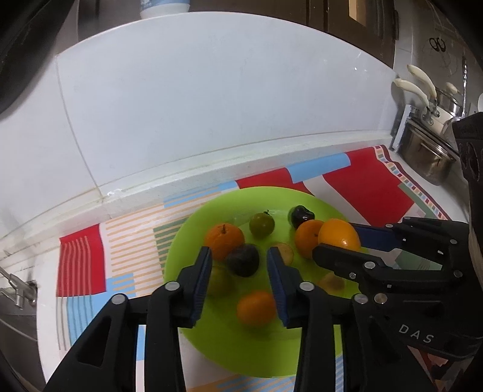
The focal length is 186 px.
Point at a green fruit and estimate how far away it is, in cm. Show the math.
Pixel: (261, 224)
Edges: (250, 231), (273, 219)
Span in pixels = √((273 − 250)² + (231 − 219)²) = 26 px
True span ≈ 2.8 cm
Distance from the camera = focal length × true span / span in pixels = 186 × 2.8 / 26 = 20.0 cm
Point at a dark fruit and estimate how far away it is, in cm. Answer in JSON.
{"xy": [301, 215], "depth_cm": 19.9}
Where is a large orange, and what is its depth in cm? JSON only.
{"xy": [339, 235], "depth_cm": 11.8}
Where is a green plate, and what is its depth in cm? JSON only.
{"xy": [272, 356], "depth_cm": 11.0}
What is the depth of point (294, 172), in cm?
28.0
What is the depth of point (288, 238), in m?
0.203
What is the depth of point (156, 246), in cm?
19.9
